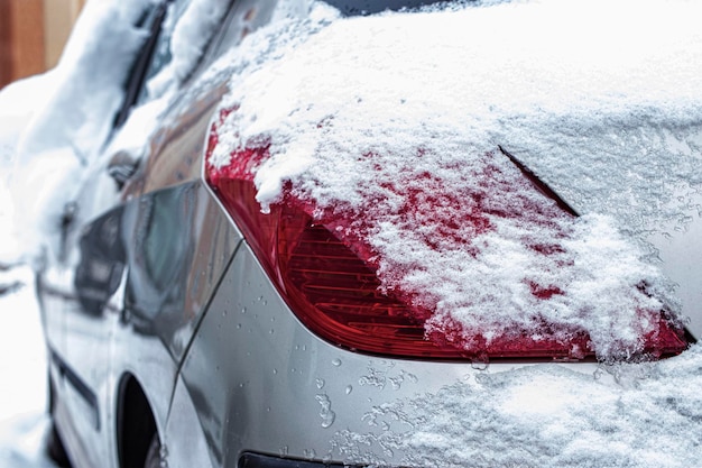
The taillight lens at (358, 291) and pixel (561, 120) are 0.24 m apart.
The z-distance from the camera to the taillight lens at (358, 291) is 1.26 m.
In this image, the depth of pixel (349, 249) is roughly 1.25 m.
Pixel (561, 120) lies at roughly 1.25 m from the camera.
Pixel (617, 260) has a depth from the camera of 1.21 m.
The distance from the camera to pixel (231, 393) is 1.33 m.
